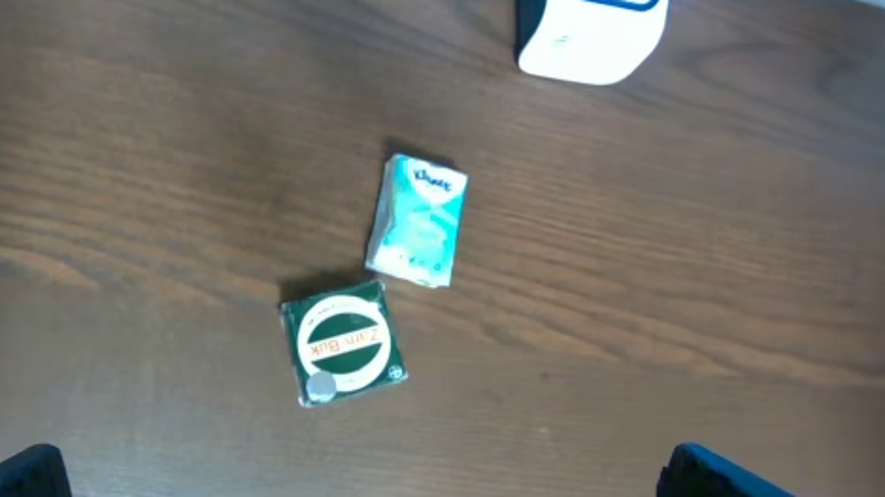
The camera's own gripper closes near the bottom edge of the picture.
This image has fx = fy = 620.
The side offset from the fingertips to the teal packet @ (419, 208) works out to 0.037 metres to the right.
Depth-wise, along the approach, the teal packet @ (419, 208) lies in front of the fingers by 0.286 metres.
